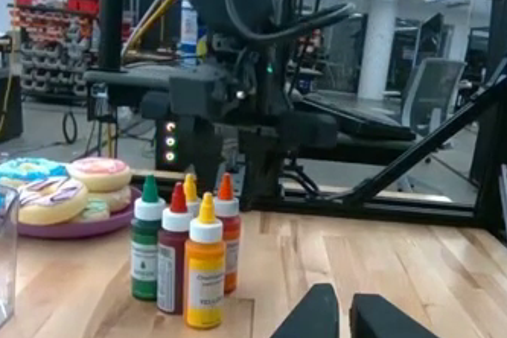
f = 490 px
> How far away from the fingertips is the food coloring @ <177, 245>? No need to be exact.
~0.34 m
